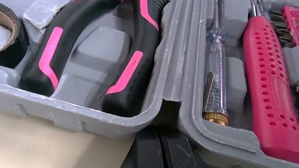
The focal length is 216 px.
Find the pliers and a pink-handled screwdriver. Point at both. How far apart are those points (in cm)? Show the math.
Pliers: at (142, 44), depth ~ 10.2 cm
Pink-handled screwdriver: at (276, 82), depth ~ 10.7 cm
Gap across the image ~ 6.9 cm
Depth gap = 10.7 - 10.2 = 0.5 cm
Distance = sqrt(gap across the image**2 + depth gap**2) = sqrt(6.9**2 + 0.5**2) = 6.9 cm
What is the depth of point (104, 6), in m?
0.120
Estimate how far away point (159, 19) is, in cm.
12.2
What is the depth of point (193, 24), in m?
0.118
